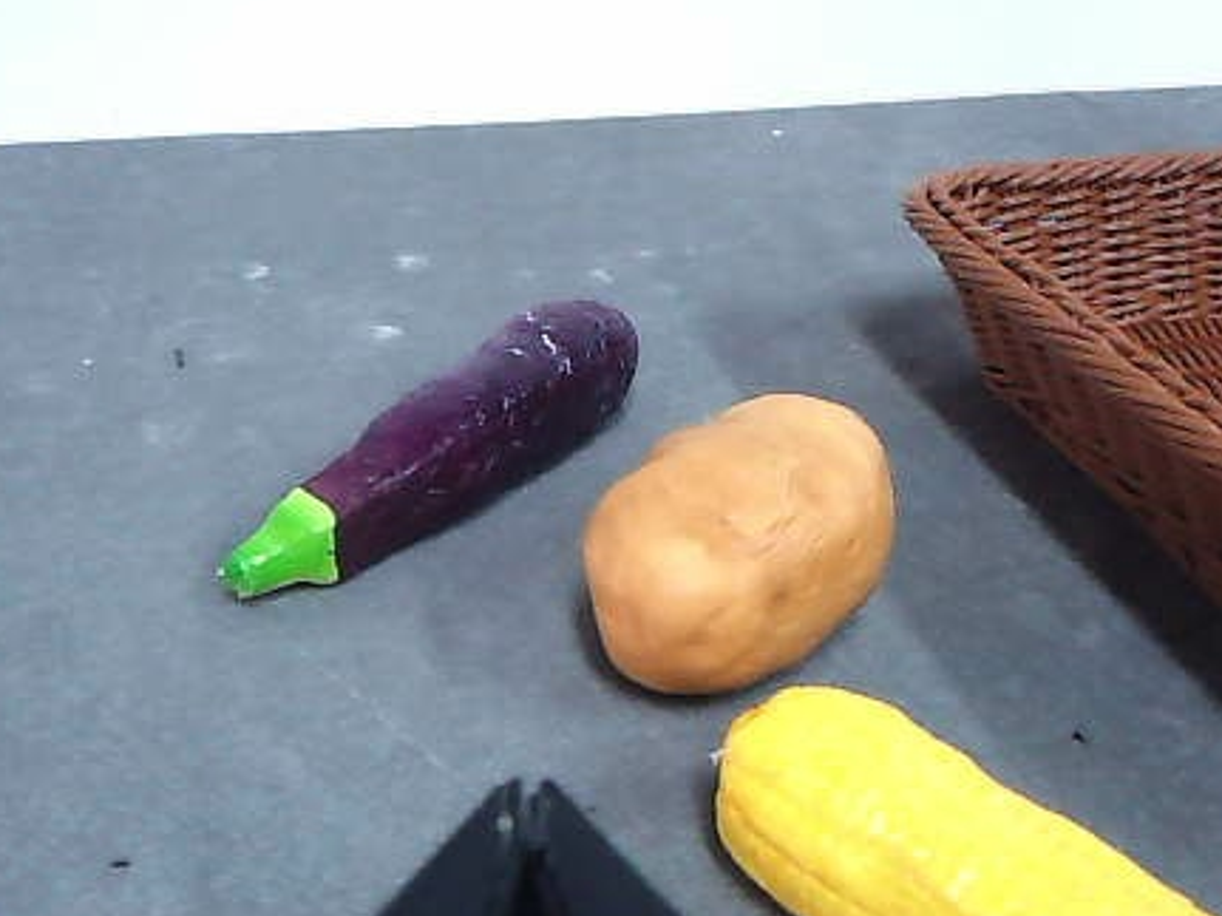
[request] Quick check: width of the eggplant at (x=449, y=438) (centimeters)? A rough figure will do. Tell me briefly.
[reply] The physical width of the eggplant at (x=449, y=438) comes out to 4 centimeters.
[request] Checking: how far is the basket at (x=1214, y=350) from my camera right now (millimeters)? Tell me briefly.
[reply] The range from the camera to the basket at (x=1214, y=350) is 459 millimeters.
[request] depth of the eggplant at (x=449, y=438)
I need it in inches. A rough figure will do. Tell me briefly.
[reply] The distance from the camera to the eggplant at (x=449, y=438) is 14 inches.
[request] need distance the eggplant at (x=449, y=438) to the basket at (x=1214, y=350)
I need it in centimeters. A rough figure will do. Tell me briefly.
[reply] From the eggplant at (x=449, y=438) to the basket at (x=1214, y=350) it is 28 centimeters.
